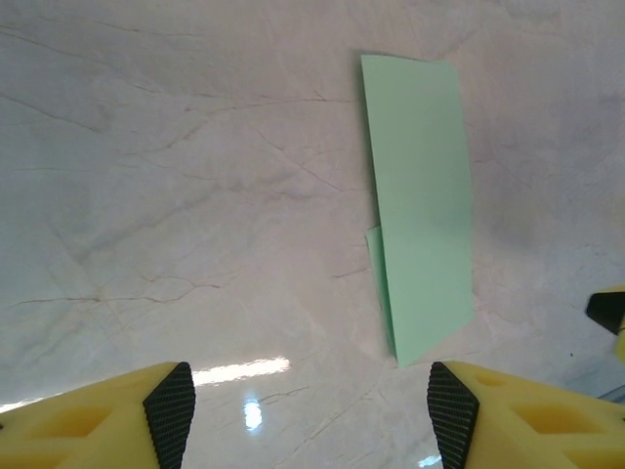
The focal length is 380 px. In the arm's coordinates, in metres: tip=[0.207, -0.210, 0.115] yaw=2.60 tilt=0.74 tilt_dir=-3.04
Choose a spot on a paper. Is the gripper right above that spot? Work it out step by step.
Paper: at (420, 195)
Going straight down, the gripper lands at: (180, 307)
Error right in the image ≈ 0.159 m
Error up in the image ≈ 0.055 m
Image right, in the arm's axes = (cos(yaw), sin(yaw)) = (cos(2.60), sin(2.60)) = (-0.857, 0.516)
Image up, in the arm's axes = (-sin(yaw), cos(yaw)) = (-0.516, -0.857)
Move = error right × image right + error up × image up = 0.159 × (-0.857, 0.516) + 0.055 × (-0.516, -0.857) = (-0.165, 0.035) m
Target = tip + move = (0.207, -0.210) + (-0.165, 0.035) = (0.042, -0.175) m
Distance to move = √((-0.165)² + 0.035²) = 0.169 m
Lined up (within 0.02 m)? 0.169 ≥ 0.02, so no
